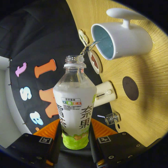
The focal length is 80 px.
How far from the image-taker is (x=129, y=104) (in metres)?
0.28

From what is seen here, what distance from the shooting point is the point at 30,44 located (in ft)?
2.66

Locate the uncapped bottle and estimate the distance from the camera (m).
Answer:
(74, 102), 0.080 m

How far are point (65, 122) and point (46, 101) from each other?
74.3cm

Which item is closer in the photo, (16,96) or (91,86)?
(91,86)

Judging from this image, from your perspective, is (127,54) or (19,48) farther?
(19,48)

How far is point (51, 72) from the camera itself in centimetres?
73.3

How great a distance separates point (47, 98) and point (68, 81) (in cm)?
74.2

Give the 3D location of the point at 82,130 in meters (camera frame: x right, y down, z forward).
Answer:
(0.000, 0.081, 0.096)

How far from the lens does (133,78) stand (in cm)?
20.8

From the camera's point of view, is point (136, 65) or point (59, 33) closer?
point (136, 65)

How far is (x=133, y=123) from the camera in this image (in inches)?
9.63

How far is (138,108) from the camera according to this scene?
204 millimetres

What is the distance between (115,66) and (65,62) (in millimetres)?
558

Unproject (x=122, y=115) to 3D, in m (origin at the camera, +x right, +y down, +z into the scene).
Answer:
(0.242, 0.219, 0.395)

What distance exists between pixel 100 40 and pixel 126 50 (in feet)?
0.22

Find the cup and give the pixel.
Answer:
(122, 35)

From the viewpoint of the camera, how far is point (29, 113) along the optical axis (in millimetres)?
778

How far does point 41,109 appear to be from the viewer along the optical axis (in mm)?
736
